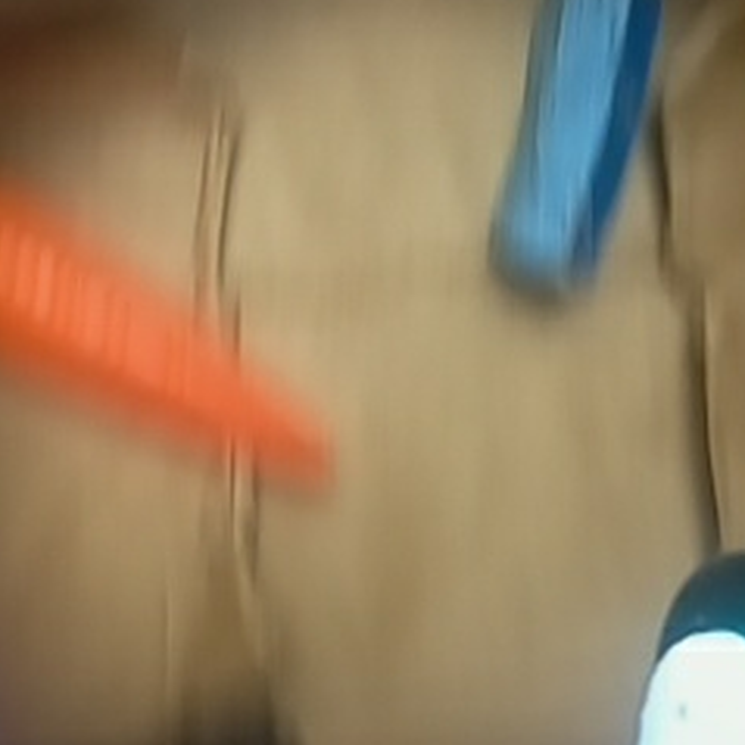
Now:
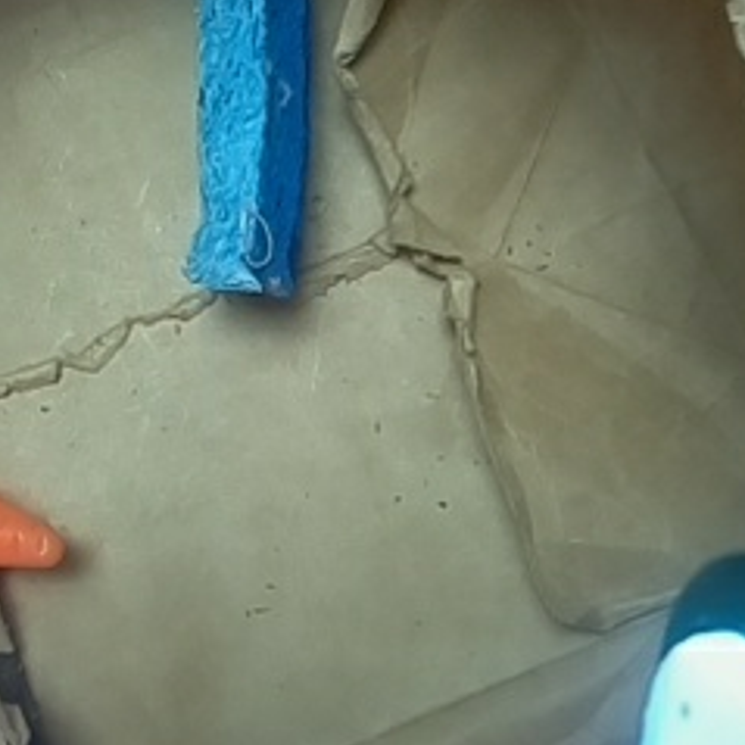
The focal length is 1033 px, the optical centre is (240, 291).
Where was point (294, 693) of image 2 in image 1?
[475, 620]
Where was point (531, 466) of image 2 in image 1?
[729, 479]
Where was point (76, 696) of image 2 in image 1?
[285, 576]
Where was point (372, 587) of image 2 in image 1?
[564, 547]
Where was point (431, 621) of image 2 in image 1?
[606, 588]
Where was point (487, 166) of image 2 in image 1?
out of view
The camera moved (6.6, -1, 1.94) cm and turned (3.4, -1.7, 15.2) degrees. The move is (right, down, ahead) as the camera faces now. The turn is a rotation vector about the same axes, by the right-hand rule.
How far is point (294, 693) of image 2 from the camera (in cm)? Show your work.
In image 1: (475, 620)
Lens distortion: small
Corrected for the turn = (475, 620) rotated by (-3.4, 1.7, -15.2) degrees = (601, 611)
Shift in x = 601 - 294 = 307 px
Pixels from centre = 601 - 240 = 361 px
Depth = (focal length × move right - pixels from centre × move ahead) / shift = (1033 × 6.6 - 361 × 1.94) / 307 = (6817.8 - 700.34) / 307 = 6117.46 / 307 = 19.9 cm
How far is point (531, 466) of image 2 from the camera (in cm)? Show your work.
In image 1: (729, 479)
Lens distortion: too large to triangulate
Estimated depth ≈ 19.7 cm
